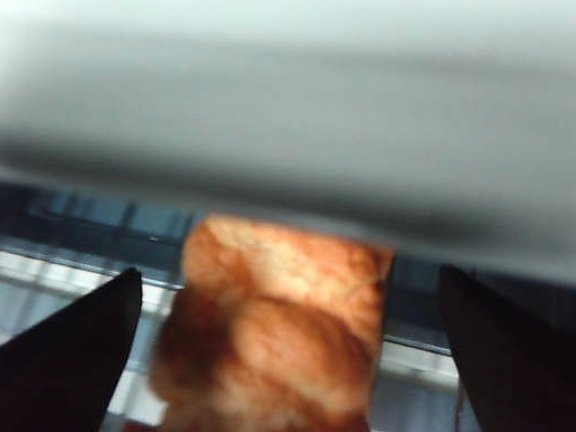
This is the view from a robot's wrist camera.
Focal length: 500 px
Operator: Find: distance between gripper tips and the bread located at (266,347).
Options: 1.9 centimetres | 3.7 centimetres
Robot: 1.9 centimetres
